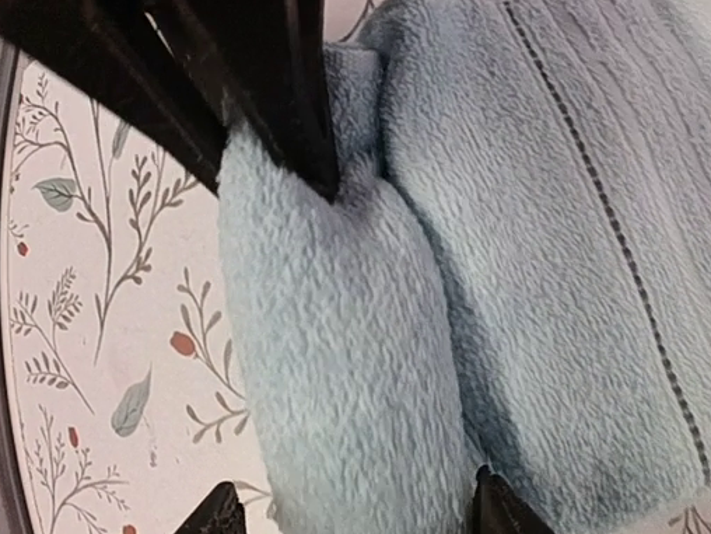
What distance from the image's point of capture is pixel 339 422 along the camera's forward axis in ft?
0.27

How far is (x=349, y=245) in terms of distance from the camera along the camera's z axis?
93 millimetres

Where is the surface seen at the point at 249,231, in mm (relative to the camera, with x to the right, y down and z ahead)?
(-20, -7, 90)

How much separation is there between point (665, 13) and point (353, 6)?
0.346ft

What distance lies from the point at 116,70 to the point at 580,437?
127 millimetres

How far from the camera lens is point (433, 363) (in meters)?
0.09

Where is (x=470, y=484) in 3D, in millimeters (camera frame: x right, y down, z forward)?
(24, 45, 89)

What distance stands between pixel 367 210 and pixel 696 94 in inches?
4.09

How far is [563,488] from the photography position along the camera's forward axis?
0.335 feet

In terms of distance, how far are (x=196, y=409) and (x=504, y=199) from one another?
11.3cm

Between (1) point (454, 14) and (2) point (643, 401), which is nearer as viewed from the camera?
(2) point (643, 401)

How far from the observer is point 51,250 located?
174 mm

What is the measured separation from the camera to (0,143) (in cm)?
20.5

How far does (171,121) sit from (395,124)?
5.7cm

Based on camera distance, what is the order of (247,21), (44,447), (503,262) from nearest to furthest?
(247,21)
(503,262)
(44,447)

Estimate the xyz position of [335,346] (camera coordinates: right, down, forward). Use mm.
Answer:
(-4, 14, 86)

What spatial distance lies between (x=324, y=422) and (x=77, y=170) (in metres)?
0.16

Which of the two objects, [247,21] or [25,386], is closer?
[247,21]

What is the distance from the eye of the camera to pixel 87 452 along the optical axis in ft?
0.51

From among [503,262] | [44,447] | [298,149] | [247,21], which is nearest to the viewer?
[247,21]

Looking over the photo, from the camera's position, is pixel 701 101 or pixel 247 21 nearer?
pixel 247 21

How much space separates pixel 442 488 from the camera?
0.08 metres

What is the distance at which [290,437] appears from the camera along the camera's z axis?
84mm
